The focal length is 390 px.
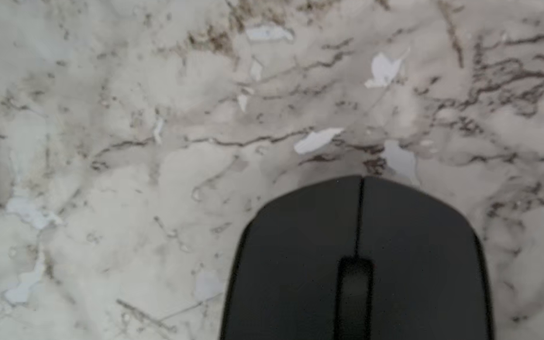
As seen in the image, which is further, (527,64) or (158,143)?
(158,143)

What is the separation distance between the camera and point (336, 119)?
0.309 feet

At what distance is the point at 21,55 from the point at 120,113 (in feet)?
0.09

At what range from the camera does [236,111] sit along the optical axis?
0.10 m

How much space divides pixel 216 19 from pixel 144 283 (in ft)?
0.21

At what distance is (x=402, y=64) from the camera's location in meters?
0.09

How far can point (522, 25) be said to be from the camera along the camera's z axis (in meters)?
0.08

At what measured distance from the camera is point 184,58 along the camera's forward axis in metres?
0.11

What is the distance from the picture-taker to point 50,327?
0.12 metres

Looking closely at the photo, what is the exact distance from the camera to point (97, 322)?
0.386ft

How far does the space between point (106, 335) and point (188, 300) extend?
0.083ft

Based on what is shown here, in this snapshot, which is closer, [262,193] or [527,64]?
[527,64]

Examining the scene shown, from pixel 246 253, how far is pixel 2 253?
0.07 meters

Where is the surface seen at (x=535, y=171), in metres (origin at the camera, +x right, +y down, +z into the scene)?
(0.060, 0.000, 0.079)

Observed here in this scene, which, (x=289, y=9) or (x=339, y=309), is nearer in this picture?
(x=339, y=309)

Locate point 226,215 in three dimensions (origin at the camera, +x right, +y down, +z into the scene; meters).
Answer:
(-0.010, 0.011, 0.104)

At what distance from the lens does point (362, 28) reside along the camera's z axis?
91 mm
